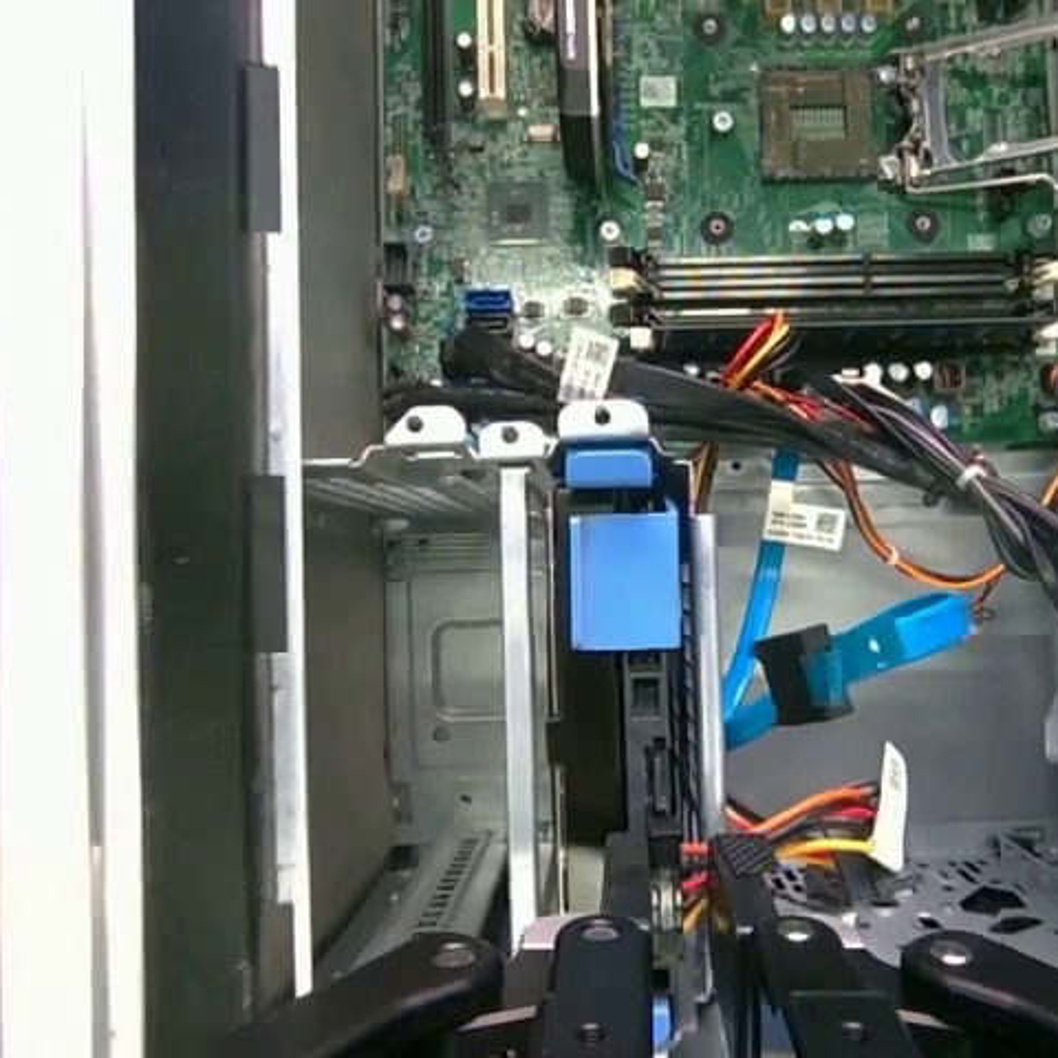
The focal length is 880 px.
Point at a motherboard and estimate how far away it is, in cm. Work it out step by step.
Location: (653, 175)
Opposite edges: (384, 222), (1056, 222)
Apparent size = 1056 - 384 = 672 px
Actual size: about 24.3 cm
Depth = focal length * actual size / apparent size = 880 * 24.3 / 672 = 31.8 cm
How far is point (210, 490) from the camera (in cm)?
15.1
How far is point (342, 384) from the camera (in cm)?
24.6
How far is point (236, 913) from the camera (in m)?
0.15
